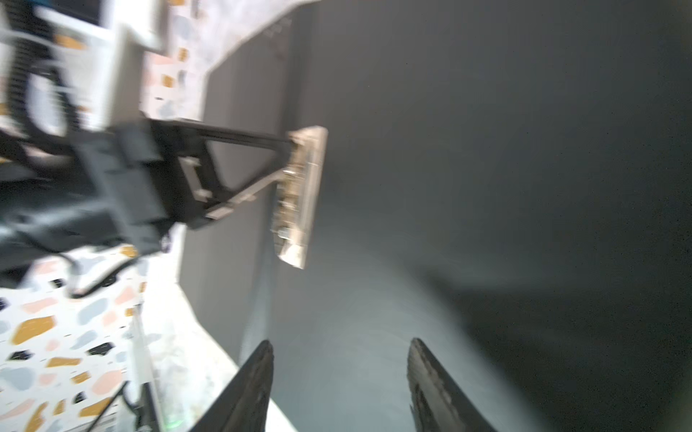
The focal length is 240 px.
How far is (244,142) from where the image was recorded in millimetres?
168

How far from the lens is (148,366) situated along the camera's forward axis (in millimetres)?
443

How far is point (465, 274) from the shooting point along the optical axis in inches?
4.22

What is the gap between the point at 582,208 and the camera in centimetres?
8.5

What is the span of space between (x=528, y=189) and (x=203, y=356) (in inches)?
13.78

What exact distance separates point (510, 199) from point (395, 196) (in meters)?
0.05

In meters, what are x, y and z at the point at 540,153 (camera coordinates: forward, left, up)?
(0.094, -0.077, 0.022)

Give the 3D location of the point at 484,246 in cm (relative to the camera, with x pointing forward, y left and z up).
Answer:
(10.3, -6.1, -1.3)

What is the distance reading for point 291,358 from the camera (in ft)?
0.59

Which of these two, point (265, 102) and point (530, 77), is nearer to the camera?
point (530, 77)

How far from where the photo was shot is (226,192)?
0.555 feet

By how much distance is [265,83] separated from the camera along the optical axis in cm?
23.4

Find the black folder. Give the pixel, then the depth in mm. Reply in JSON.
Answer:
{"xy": [487, 149], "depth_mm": 106}

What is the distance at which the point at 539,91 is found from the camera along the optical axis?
0.314ft

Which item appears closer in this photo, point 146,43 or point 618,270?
point 618,270

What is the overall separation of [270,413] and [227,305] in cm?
10.4

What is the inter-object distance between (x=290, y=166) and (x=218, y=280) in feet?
0.53

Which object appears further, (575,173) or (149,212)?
(149,212)
